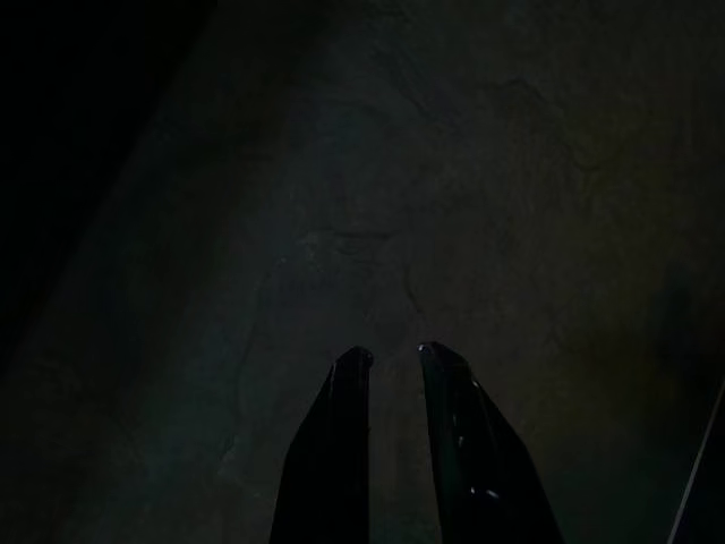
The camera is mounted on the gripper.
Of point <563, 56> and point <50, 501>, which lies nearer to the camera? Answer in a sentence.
The nearer to the camera, of point <563, 56> and point <50, 501>, is point <50, 501>.
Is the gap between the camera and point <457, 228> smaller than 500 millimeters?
Yes.
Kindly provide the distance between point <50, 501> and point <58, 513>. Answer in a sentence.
Point <58, 513> lies at a distance from point <50, 501> of about 6 millimeters.
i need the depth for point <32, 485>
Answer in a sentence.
In camera coordinates, point <32, 485> has a depth of 148 millimeters.
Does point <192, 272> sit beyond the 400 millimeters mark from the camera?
No.
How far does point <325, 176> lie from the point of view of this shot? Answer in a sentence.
In this image, the depth of point <325, 176> is roughly 195 millimeters.
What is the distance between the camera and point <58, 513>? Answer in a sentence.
Judging by eye, point <58, 513> is 154 millimeters from the camera.
